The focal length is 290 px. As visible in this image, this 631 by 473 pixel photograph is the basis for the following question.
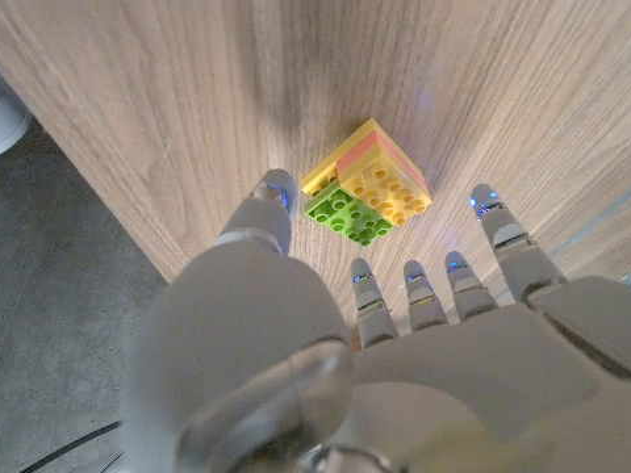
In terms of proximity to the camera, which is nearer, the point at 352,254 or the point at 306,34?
the point at 306,34

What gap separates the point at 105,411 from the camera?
0.855 metres

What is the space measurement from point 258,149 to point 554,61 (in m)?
0.178

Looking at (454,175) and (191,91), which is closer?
(191,91)

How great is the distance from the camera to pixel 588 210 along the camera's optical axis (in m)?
0.282

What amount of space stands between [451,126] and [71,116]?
210 millimetres

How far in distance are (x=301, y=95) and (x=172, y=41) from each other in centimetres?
5.9

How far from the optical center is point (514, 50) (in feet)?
0.487

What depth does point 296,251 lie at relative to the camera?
284 millimetres

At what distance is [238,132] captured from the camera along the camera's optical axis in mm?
177

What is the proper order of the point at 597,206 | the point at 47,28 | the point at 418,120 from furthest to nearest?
1. the point at 597,206
2. the point at 418,120
3. the point at 47,28

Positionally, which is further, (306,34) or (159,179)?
(159,179)

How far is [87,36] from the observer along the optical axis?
5.40 inches

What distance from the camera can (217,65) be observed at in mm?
148

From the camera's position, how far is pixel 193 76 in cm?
15.2

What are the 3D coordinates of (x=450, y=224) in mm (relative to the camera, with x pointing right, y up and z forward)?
(134, 11, 272)

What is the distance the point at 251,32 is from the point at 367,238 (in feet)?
0.438

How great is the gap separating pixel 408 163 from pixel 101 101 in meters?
0.168

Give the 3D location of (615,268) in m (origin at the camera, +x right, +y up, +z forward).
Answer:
(0.516, -0.050, 0.435)

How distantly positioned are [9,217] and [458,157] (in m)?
1.328

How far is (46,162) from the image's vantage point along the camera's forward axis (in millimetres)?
1131

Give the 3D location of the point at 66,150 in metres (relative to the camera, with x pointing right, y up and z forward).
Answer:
(-0.133, 0.042, 0.180)

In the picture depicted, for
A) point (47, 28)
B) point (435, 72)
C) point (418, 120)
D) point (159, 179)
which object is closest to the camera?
point (47, 28)
